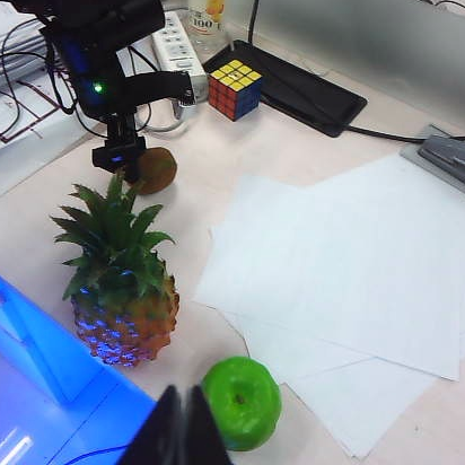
Input: If the gripper were to line up with the apple located at column 240, row 404, would it shift left or right? Use a full sentence.
Output: Relative to the gripper, the apple located at column 240, row 404 is on the right.
Input: In the eye-in-hand camera, how far vertically is the apple located at column 240, row 404 from the gripper's approach line? A rough figure will do. Use a full sentence.
Output: According to the wrist camera, the apple located at column 240, row 404 sits relative to the claw's center line at 323 millimeters down.
Input: how much further does the gripper need to advance to be level with the apple located at column 240, row 404
A rough figure will do. Use a full sentence.
Output: Along the tool axis, the apple located at column 240, row 404 sits beyond the tool tip by 233 millimeters.
